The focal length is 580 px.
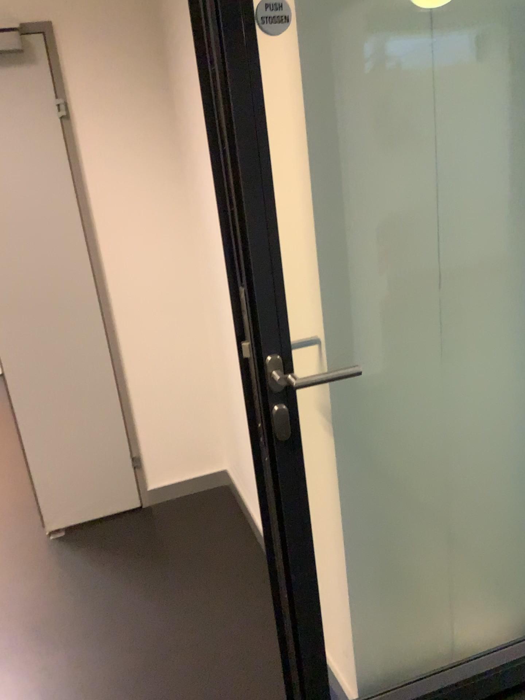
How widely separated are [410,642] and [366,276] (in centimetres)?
98

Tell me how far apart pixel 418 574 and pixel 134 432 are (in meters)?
1.53

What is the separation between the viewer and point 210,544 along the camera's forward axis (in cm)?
239

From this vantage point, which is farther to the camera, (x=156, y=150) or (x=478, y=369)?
(x=156, y=150)

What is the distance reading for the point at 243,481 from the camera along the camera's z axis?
8.82 feet

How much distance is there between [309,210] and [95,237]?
145 cm

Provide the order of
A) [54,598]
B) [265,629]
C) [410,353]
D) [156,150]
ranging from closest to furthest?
1. [410,353]
2. [265,629]
3. [54,598]
4. [156,150]

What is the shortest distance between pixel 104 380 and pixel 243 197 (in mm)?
1718

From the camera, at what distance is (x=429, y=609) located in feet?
4.95

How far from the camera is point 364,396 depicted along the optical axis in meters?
1.29

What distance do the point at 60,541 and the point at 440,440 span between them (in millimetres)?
1857

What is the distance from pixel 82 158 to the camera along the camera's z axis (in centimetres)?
229

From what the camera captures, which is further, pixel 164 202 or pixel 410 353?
pixel 164 202

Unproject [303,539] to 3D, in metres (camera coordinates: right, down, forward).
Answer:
(0.09, 0.40, 1.19)

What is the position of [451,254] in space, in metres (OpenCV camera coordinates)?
(0.41, -0.19, 1.27)

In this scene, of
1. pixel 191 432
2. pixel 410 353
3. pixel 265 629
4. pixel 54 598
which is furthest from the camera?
pixel 191 432

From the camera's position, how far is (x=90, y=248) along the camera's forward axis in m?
2.38

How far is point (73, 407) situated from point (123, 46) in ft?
4.81

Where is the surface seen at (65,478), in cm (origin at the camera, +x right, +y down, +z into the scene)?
(-86, 60, 257)

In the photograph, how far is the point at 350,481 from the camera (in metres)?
1.33

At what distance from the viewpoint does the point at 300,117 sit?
3.62 ft

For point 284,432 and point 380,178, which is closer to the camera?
point 284,432

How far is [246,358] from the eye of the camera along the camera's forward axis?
1.09 m
